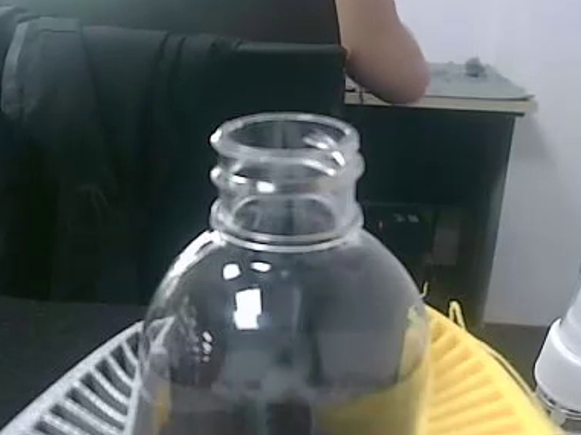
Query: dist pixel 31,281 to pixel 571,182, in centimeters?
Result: Just about 144.5 centimeters.
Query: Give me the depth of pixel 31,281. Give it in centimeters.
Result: Maybe 70.6 centimeters.
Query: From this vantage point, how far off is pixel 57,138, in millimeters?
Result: About 615 millimeters from the camera.
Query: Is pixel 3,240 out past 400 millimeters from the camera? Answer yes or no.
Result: yes
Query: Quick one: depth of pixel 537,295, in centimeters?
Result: Roughly 186.2 centimeters.
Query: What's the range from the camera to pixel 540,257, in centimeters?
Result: About 183.4 centimeters from the camera.
